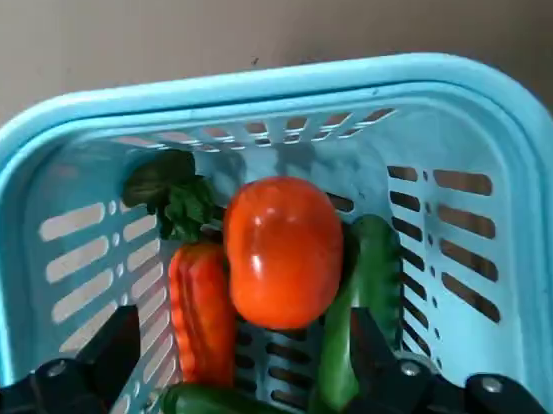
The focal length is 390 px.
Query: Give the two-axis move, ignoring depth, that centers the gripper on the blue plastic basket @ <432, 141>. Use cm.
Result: 8.3 centimetres to the right, 6.8 centimetres up
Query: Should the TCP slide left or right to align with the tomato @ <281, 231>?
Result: Right
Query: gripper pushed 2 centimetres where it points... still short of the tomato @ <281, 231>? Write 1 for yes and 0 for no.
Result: 1
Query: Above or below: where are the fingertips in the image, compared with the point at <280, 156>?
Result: Below
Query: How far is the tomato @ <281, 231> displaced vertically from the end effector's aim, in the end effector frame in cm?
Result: 2.2 centimetres up
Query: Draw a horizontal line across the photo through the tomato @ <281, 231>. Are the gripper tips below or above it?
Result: Below
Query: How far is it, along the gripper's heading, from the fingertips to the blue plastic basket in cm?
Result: Approximately 2.8 centimetres
